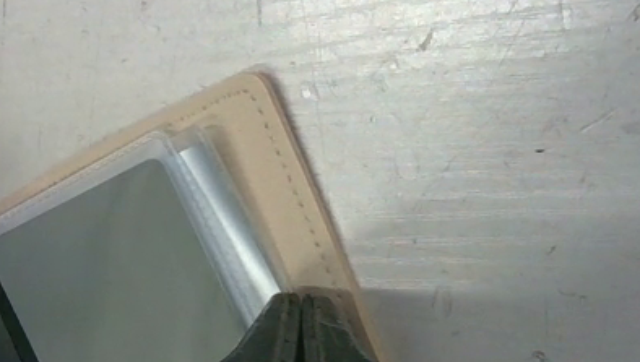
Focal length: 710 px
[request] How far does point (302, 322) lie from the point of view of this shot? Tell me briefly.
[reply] The camera is separated from point (302, 322) by 12.5 cm.
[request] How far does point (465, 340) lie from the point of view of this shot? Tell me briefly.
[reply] The camera is separated from point (465, 340) by 14.0 cm.
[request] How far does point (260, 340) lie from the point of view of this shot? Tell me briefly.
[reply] The camera is separated from point (260, 340) by 11.1 cm.
